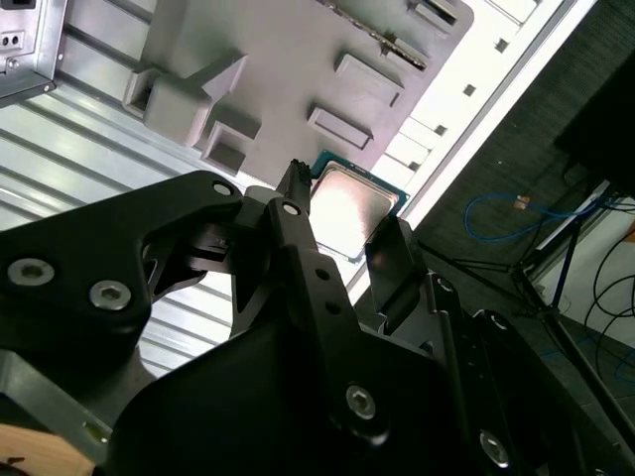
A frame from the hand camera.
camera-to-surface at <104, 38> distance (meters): 0.32
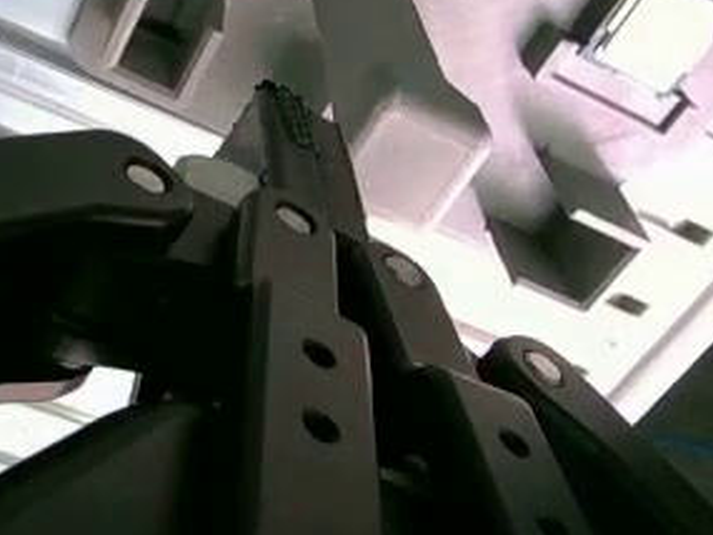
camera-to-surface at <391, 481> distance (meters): 0.10
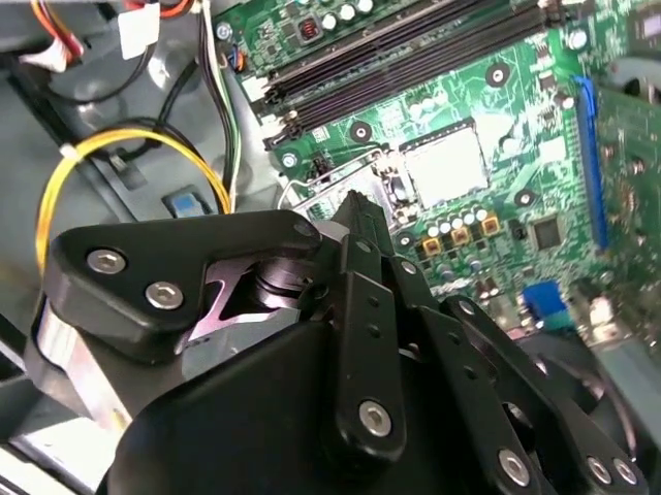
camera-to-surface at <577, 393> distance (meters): 0.20
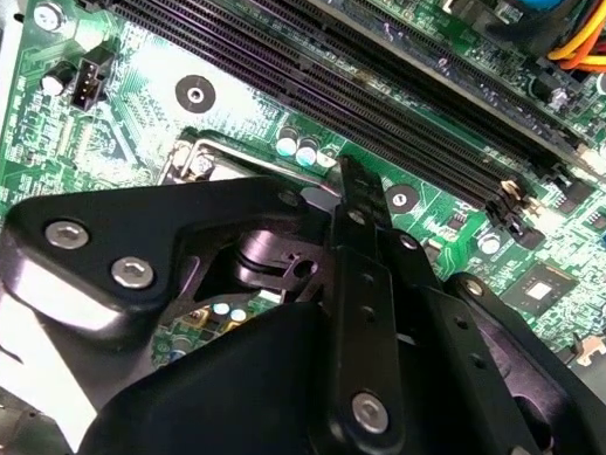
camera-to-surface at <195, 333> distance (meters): 0.20
